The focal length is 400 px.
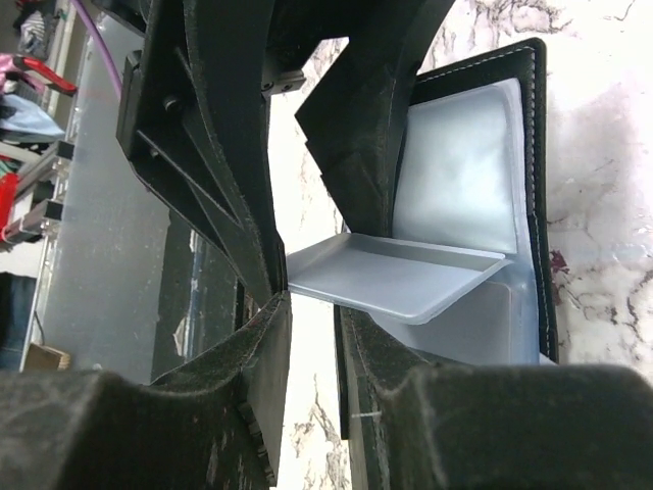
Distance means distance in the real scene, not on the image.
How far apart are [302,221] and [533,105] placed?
0.193m

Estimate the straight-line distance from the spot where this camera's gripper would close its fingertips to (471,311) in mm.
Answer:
60

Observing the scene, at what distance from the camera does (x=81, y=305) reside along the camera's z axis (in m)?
0.554

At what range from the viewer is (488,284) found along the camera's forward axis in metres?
0.147

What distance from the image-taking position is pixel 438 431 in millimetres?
31

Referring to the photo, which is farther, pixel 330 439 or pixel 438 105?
pixel 330 439

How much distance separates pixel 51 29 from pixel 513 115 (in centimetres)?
259.7

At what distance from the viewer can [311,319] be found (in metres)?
0.275

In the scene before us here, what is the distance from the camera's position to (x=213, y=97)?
101 millimetres

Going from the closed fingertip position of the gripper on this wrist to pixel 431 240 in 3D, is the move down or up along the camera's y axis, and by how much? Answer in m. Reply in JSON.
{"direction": "up", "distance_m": 0.023}

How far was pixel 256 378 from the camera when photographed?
0.087m

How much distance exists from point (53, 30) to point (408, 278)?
102.13 inches

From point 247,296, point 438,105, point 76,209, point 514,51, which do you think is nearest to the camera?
point 514,51

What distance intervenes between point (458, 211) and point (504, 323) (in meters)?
0.046

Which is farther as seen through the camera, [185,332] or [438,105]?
[185,332]

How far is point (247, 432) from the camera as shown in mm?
80

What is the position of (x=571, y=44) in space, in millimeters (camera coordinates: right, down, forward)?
(121, -102, 198)

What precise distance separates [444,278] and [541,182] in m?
0.048

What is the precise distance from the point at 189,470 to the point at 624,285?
0.181 m

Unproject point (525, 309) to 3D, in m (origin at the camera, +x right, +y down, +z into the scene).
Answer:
(0.070, 0.022, 0.142)

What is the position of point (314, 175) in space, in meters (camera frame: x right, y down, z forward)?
(-0.011, -0.055, 0.301)

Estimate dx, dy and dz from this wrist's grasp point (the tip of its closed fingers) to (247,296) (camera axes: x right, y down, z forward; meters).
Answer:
(-0.063, 0.021, 0.183)

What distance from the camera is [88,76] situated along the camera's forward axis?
77.0cm

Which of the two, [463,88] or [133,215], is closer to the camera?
[463,88]

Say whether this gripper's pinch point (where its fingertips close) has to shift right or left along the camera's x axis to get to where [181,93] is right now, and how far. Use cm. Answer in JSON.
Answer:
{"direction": "left", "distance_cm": 4.0}

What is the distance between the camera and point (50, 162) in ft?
2.429

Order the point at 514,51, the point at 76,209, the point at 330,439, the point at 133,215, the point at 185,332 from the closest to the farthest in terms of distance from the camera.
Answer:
1. the point at 514,51
2. the point at 330,439
3. the point at 185,332
4. the point at 133,215
5. the point at 76,209
